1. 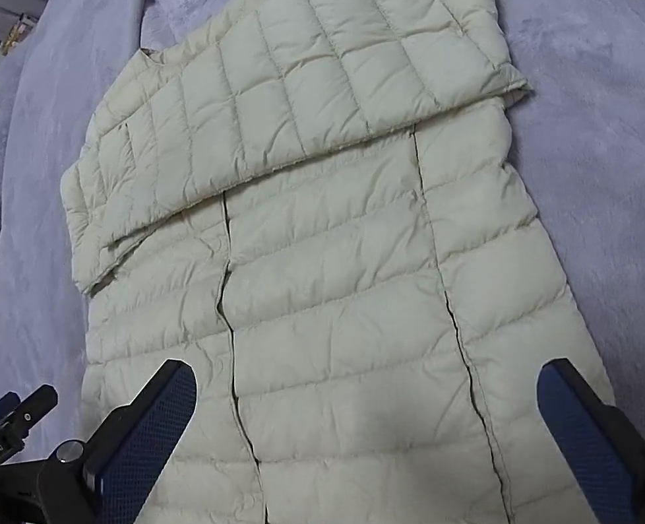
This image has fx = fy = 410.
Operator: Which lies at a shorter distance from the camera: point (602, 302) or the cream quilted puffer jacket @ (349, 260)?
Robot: point (602, 302)
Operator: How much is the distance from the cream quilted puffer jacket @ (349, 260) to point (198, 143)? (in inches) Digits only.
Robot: 6.0
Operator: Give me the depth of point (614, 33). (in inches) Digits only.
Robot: 6.4
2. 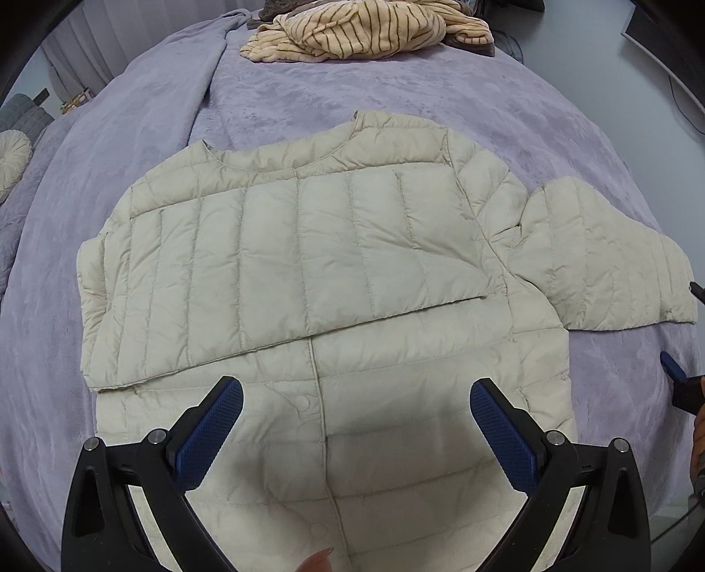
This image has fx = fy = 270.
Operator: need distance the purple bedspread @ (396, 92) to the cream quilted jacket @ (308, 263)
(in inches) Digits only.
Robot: 11.5
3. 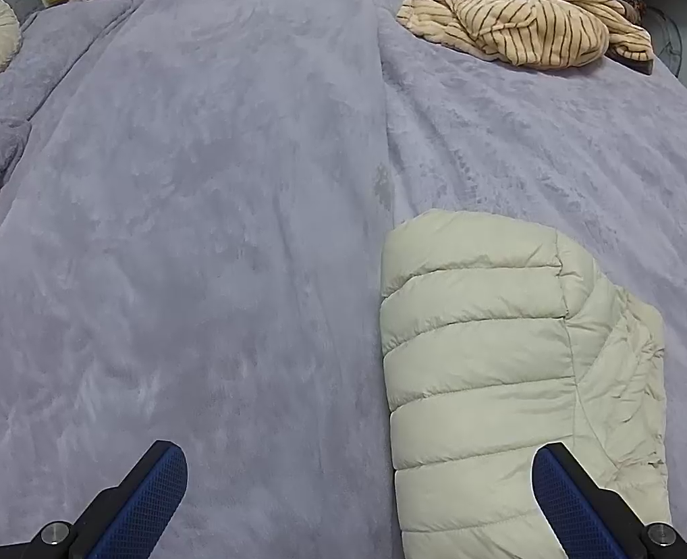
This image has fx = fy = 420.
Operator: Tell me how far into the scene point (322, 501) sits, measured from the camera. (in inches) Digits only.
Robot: 12.0
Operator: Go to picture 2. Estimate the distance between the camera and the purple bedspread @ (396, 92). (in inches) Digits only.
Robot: 11.3
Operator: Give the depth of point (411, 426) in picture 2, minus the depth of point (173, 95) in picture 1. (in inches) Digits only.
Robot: -6.3
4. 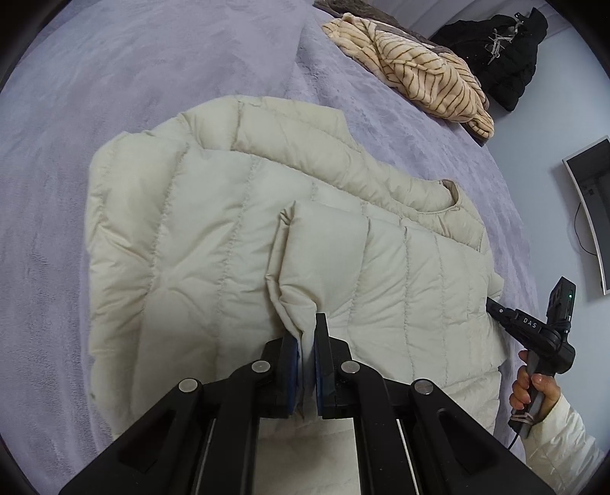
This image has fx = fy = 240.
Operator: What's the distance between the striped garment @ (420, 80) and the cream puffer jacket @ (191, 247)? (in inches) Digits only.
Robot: 19.2
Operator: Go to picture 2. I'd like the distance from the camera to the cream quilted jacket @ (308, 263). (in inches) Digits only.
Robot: 7.2
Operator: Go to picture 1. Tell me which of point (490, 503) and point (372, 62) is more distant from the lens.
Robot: point (372, 62)
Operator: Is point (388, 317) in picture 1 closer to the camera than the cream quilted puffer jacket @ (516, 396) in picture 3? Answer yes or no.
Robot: Yes.
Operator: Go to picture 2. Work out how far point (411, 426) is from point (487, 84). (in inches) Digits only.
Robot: 19.6
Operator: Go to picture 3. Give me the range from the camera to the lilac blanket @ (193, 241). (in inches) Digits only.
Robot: 17.2
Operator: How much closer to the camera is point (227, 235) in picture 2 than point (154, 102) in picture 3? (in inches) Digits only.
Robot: 15.7
